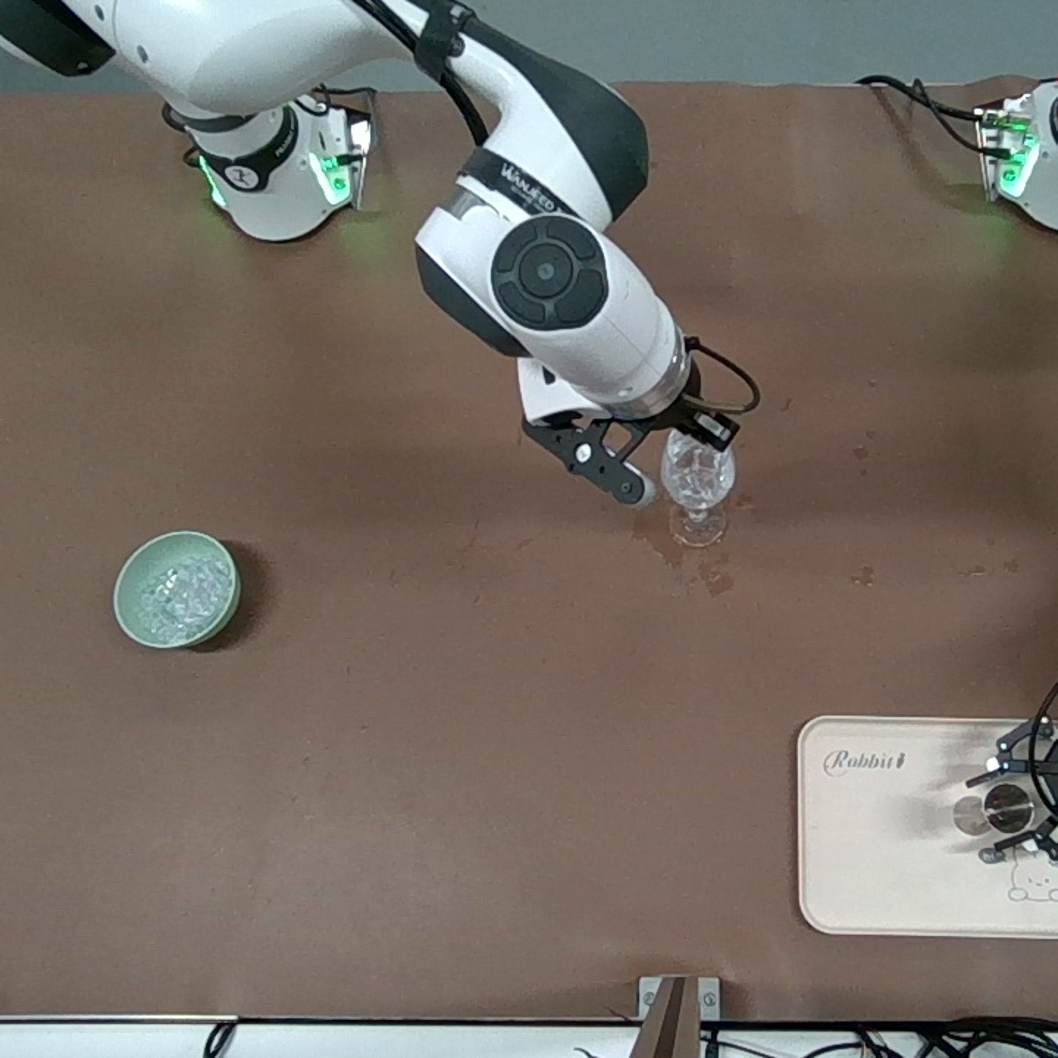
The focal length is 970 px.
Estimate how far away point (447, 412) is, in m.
1.20
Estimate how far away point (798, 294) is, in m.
1.25
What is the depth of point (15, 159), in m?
1.34
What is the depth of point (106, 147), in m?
1.36
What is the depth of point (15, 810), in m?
1.04
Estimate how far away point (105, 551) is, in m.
1.15
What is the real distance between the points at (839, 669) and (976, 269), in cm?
56.5
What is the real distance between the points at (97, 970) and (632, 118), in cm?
97.3
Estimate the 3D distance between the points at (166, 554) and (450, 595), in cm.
32.8
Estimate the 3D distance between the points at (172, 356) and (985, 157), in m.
1.10
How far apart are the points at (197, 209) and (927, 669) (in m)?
1.12
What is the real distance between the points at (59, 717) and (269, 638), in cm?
24.1
